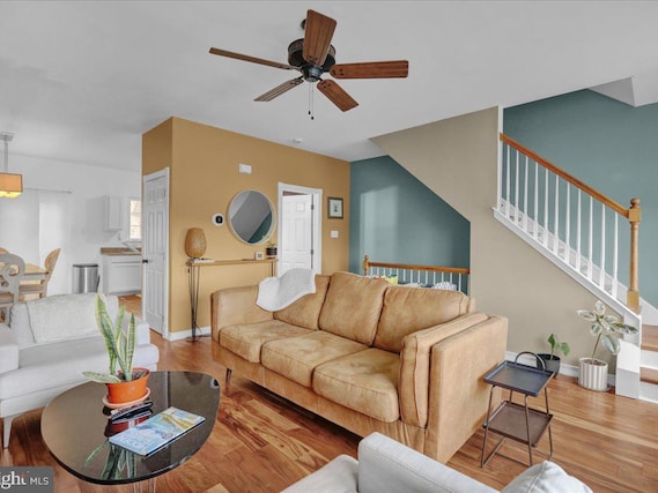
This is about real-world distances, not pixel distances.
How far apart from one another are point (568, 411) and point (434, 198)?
321cm

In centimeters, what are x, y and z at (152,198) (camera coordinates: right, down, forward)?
(-226, -62, 455)

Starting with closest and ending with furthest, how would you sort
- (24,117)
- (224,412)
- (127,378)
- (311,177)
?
1. (127,378)
2. (224,412)
3. (24,117)
4. (311,177)

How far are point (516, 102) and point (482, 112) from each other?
33 cm

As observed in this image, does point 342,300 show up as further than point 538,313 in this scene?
No

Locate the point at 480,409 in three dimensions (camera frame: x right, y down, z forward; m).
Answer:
(0.89, 0.96, 2.00)

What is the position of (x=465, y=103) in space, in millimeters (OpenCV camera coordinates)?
(1390, -1456, 3458)

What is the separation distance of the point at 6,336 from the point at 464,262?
455 centimetres

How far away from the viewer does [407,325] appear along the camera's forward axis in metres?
2.29

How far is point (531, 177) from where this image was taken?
3966 millimetres

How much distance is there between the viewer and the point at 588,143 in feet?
12.3

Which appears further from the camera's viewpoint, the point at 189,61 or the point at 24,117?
the point at 24,117

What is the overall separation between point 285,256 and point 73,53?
3.87 m

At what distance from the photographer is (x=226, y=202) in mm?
4526

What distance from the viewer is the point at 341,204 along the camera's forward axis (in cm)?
609

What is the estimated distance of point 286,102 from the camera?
348cm

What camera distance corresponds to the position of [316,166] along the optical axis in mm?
5627

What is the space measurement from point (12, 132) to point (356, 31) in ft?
16.5

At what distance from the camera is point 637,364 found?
8.37 feet

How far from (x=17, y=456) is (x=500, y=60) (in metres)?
3.98

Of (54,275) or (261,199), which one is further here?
(54,275)

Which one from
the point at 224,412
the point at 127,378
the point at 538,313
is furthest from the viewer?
the point at 538,313

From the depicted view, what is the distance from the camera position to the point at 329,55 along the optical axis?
2.22 metres
